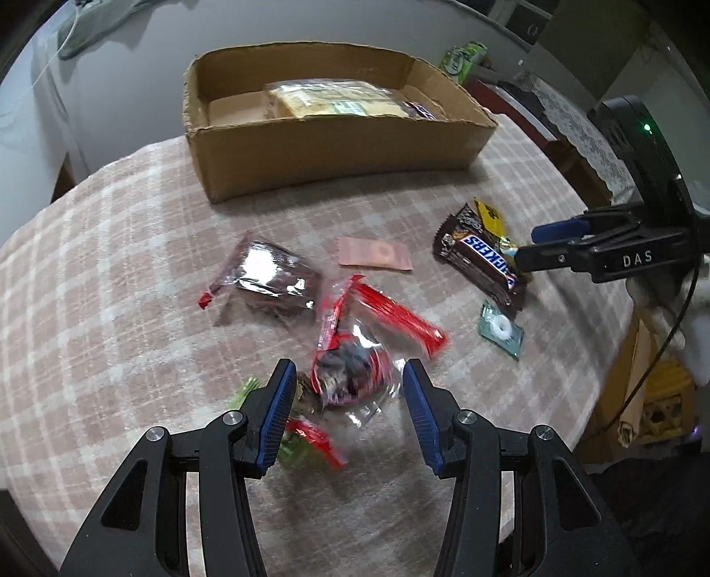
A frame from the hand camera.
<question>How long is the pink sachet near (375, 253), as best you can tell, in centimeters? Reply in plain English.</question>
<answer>The object referred to as the pink sachet near (375, 253) is roughly 5 centimeters long.</answer>
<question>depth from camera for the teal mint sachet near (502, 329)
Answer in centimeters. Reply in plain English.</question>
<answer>From the viewpoint of this photo, the teal mint sachet near (502, 329) is 17 centimeters away.</answer>
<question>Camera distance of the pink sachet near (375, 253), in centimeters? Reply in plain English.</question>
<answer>In camera coordinates, the pink sachet near (375, 253) has a depth of 18 centimeters.</answer>
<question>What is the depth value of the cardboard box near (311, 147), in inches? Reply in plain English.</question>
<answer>From where the picture was taken, the cardboard box near (311, 147) is about 6 inches away.</answer>
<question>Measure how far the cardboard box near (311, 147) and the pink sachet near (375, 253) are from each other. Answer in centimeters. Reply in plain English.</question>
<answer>From the cardboard box near (311, 147) to the pink sachet near (375, 253) it is 8 centimeters.</answer>
